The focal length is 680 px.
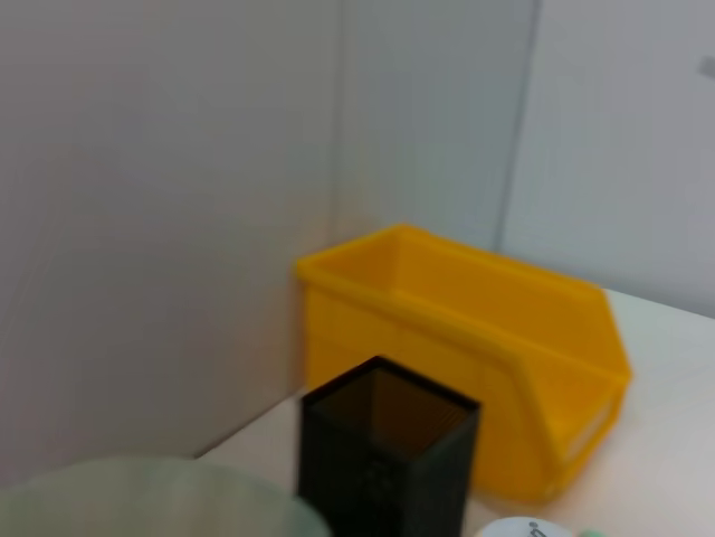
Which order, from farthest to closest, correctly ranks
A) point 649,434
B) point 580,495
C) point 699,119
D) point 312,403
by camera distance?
point 699,119 → point 649,434 → point 580,495 → point 312,403

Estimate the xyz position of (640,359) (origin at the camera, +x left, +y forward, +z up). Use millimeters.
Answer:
(-284, 670, -86)

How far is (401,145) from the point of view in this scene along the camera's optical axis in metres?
0.61

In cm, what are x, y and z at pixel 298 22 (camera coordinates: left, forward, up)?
(3.4, 45.2, 16.4)

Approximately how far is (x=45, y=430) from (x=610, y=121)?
702mm

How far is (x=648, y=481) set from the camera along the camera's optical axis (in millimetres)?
496

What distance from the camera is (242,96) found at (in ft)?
1.39

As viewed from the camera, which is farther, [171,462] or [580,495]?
[580,495]

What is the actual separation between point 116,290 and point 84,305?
0.02 meters

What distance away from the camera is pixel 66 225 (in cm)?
34.3

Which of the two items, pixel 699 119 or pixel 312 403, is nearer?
pixel 312 403

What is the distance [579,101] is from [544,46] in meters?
0.08

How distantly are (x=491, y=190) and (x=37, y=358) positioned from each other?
0.61 m

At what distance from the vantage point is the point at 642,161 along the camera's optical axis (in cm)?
80.8

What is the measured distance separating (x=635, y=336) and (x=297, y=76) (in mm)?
465

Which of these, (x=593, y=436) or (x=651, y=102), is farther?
(x=651, y=102)

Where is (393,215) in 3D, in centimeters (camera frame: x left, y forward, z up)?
(-4.1, 63.8, 5.3)

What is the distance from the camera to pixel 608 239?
2.800 ft

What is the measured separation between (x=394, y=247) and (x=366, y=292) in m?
0.13

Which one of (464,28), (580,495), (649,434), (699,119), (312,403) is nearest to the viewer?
(312,403)

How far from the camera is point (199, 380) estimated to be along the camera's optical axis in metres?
0.46

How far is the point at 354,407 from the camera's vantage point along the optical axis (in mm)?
389

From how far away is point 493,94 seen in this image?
76.4cm
